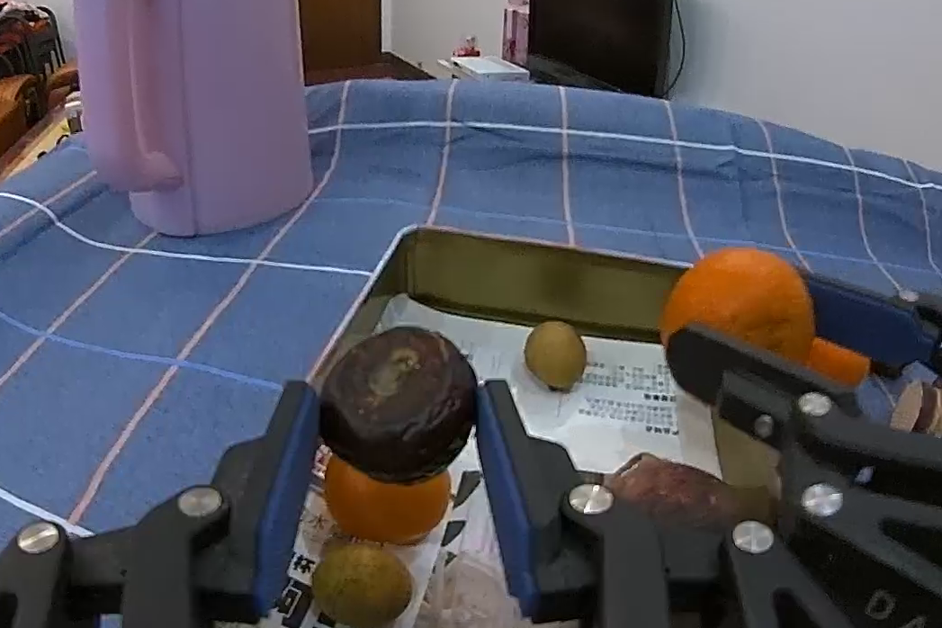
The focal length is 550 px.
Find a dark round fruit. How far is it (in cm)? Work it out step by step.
Pixel: (399, 403)
Opposite edges: (351, 464), (450, 343)
Size in the image = √((450 - 351)² + (464 - 343)²) = 156 px
Actual size ≈ 3.5 cm
Distance = focal length · actual size / size in the image = 550 · 3.5 / 156 = 12.3 cm
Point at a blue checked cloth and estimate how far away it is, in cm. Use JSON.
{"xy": [49, 358], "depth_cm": 22.6}
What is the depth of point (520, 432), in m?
0.098
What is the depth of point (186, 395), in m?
0.211
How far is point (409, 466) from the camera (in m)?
0.112
